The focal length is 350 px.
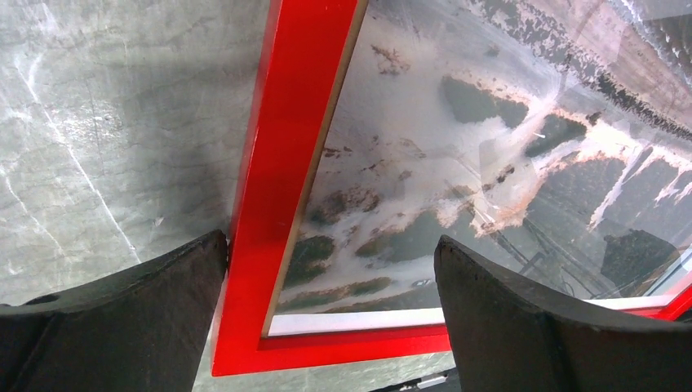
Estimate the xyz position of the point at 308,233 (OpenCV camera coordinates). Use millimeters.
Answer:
(-16, 15, 155)

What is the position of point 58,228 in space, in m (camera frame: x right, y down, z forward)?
(-0.107, 0.011, 0.130)

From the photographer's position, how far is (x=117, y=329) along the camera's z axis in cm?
7.7

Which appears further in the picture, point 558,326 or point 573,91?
point 573,91

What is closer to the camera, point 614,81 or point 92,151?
point 92,151

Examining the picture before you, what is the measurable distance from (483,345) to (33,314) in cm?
10.0

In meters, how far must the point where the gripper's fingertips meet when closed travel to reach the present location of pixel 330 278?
0.04

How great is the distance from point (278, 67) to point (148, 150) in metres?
0.06

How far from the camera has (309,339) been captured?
0.20 metres

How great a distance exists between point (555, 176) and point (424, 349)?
0.456 ft

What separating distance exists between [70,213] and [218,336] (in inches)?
3.23

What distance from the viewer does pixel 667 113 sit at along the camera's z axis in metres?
0.18

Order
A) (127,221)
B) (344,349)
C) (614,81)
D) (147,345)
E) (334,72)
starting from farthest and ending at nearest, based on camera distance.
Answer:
(344,349), (614,81), (127,221), (334,72), (147,345)

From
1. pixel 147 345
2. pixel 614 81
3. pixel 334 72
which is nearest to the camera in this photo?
pixel 147 345

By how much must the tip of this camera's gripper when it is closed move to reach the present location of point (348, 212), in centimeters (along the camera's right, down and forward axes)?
(0.8, -1.1, 0.7)

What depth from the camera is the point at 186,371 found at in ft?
0.37

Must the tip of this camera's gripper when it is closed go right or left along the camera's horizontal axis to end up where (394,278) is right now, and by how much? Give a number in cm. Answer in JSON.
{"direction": "right", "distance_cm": 3.3}

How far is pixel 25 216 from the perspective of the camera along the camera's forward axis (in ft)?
0.41

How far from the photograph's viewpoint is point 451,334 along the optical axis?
0.410ft

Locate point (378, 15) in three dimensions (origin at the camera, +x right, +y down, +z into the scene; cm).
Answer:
(1.1, -5.9, 11.3)

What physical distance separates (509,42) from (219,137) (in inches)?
4.48

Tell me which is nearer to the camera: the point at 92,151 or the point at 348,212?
the point at 92,151

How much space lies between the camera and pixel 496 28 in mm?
127

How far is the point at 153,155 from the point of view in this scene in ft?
0.41

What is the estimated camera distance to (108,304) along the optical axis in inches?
2.92

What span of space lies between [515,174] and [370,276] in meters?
0.09

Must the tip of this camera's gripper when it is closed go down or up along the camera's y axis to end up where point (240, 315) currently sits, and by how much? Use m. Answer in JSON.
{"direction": "down", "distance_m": 0.037}
